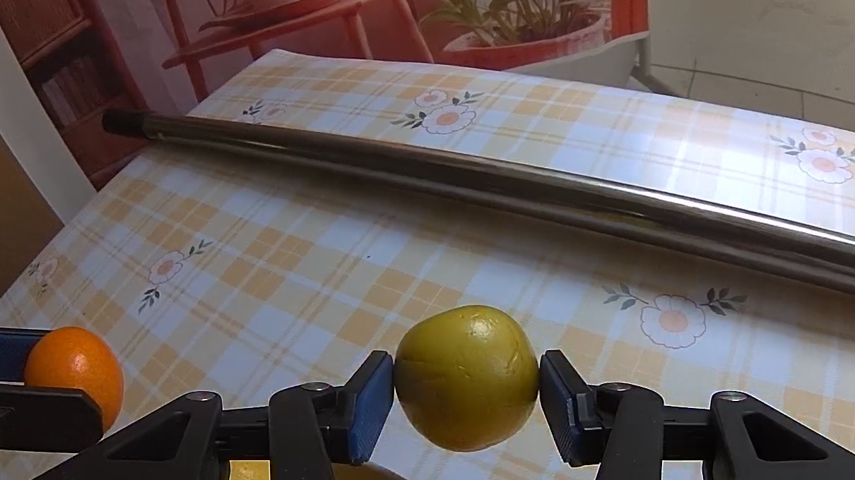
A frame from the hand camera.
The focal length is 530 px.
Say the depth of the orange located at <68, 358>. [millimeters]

119 mm

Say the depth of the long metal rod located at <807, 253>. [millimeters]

212 mm

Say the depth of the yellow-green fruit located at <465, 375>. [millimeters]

133 mm

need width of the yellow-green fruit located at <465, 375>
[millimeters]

39 mm

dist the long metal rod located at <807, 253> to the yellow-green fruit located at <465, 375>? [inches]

7.1 in

